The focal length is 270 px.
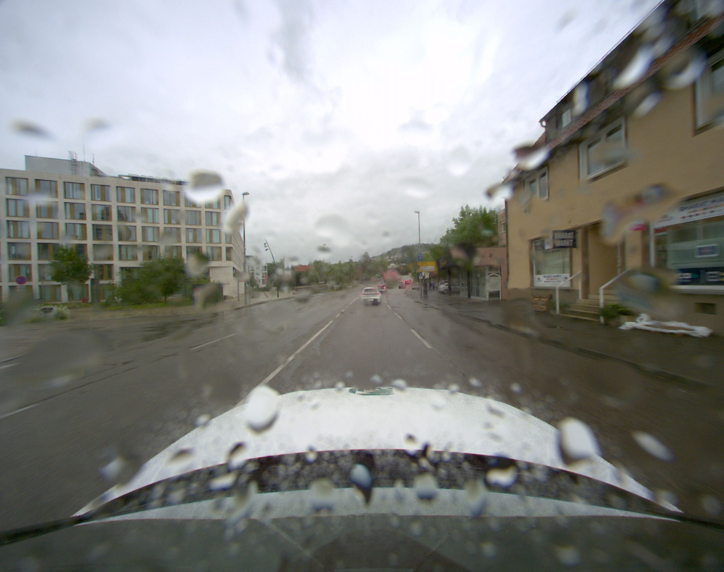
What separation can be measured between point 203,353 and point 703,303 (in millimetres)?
12671

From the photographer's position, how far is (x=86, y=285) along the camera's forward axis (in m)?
44.3

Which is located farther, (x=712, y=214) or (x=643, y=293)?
(x=643, y=293)

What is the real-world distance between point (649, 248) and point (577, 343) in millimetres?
4362

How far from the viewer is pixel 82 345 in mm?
8642

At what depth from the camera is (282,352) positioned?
252 inches

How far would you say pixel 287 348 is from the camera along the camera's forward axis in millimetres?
6798

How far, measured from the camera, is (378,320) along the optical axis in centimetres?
1209

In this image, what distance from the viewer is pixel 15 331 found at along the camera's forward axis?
18.0m

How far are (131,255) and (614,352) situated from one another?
202 ft

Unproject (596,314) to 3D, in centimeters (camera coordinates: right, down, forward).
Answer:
(751, 96, 886)

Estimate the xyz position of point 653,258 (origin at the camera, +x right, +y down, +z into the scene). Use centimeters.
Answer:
(831, -74, 787)

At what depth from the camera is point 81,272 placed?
39.2m

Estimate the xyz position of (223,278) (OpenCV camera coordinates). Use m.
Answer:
(-27.35, -1.20, 51.73)

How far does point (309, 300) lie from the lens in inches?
1254

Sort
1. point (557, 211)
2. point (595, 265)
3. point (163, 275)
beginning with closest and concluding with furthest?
point (595, 265) → point (557, 211) → point (163, 275)

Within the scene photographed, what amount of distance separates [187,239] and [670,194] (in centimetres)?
5920

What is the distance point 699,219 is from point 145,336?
58.5 ft

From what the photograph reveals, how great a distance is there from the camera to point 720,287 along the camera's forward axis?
6359 millimetres

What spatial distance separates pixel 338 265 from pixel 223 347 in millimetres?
59275

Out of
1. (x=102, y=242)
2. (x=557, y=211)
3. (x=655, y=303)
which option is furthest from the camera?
(x=102, y=242)

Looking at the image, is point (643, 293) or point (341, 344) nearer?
point (341, 344)

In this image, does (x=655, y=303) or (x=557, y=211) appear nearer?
(x=655, y=303)
